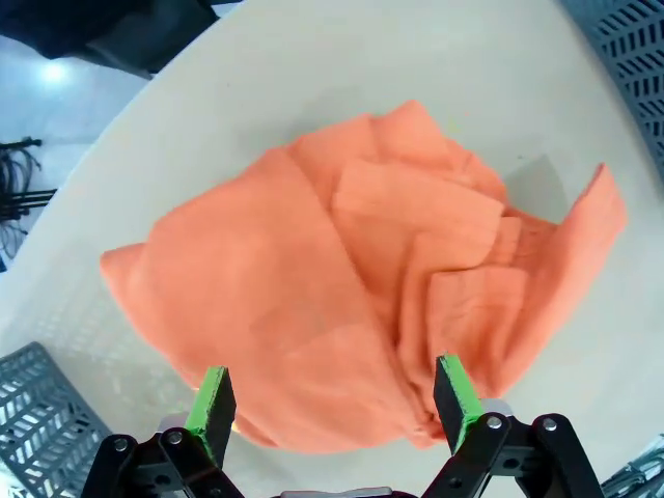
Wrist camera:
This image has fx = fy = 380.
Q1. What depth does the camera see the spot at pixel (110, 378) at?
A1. 0.289 m

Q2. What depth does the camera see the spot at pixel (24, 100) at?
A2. 1.119 m

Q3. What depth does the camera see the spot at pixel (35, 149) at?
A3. 1.157 m

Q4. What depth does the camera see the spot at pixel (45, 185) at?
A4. 1.182 m

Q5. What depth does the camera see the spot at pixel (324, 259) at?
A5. 0.145 m

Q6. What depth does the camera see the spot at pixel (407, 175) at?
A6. 0.143 m

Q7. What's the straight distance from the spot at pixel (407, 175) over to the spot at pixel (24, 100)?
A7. 1.763 m

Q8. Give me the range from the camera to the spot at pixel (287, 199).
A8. 0.143 m

